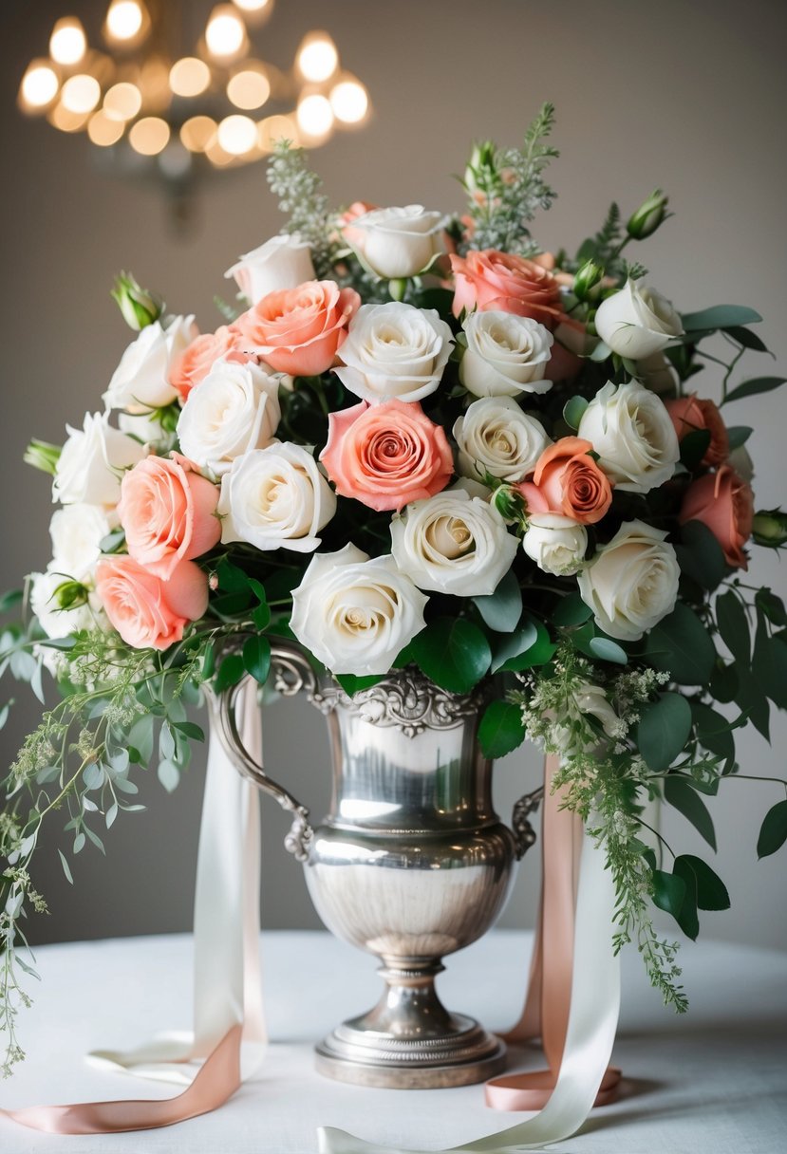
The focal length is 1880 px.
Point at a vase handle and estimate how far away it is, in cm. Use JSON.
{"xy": [240, 756], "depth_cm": 120.1}
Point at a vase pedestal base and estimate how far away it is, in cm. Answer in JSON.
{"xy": [411, 1040], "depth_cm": 120.1}
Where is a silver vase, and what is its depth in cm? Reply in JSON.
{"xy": [402, 862], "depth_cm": 116.4}
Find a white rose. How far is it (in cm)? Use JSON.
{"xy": [355, 610], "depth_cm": 108.3}
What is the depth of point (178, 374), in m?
1.19
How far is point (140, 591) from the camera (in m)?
1.11
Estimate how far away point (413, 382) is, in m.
1.11
